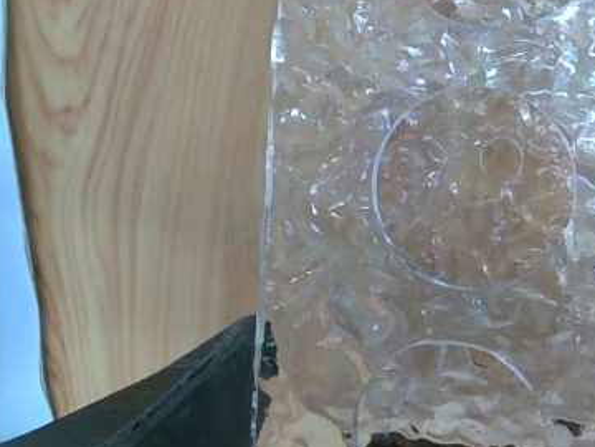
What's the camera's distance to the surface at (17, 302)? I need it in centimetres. ~25.8 cm
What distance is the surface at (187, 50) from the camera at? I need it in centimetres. ~22.3 cm
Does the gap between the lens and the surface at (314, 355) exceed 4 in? Yes
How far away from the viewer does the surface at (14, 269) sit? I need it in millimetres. ~255 mm
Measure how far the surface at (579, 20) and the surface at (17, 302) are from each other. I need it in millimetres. ~209 mm
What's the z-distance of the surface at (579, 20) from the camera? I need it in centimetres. ~10.8 cm
